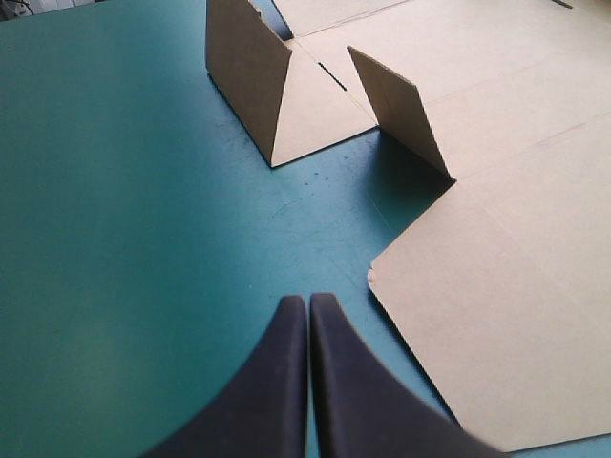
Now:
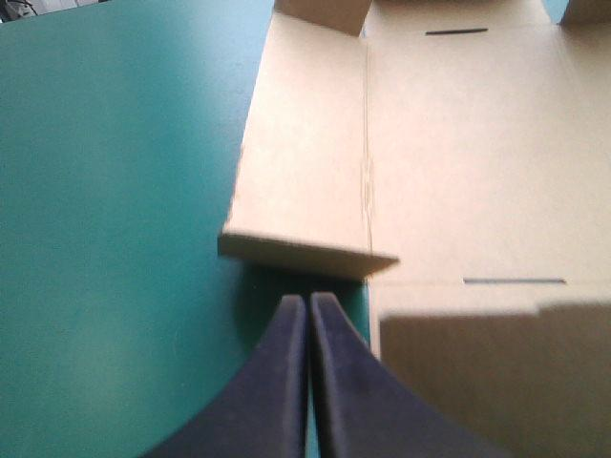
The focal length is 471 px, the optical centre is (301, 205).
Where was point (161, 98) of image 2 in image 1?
[159, 99]
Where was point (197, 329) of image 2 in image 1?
[195, 328]
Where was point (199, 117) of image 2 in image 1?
[197, 118]
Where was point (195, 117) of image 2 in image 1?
[193, 118]
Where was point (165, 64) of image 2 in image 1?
[163, 65]
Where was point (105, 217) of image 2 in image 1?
[102, 215]
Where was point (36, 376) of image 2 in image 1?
[32, 374]
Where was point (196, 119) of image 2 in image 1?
[194, 120]
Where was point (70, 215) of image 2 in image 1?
[66, 213]
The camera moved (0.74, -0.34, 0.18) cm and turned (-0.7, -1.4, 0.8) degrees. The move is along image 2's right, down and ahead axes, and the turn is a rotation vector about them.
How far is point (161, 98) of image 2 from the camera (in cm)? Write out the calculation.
Match in image 1: (159, 99)
Lens distortion: small
Without the rotation = (159, 99) rotated by (0.7, 1.4, -0.8) degrees = (170, 96)
Disparity in x = 170 − 161 = 9 px, too small to triangulate
Estimated depth ≈ 47.5 cm
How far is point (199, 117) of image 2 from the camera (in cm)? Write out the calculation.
Match in image 1: (197, 118)
Lens distortion: small
Without the rotation = (197, 118) rotated by (0.7, 1.4, -0.8) degrees = (208, 114)
Disparity in x = 208 − 199 = 9 px, too small to triangulate
Estimated depth ≈ 44.6 cm
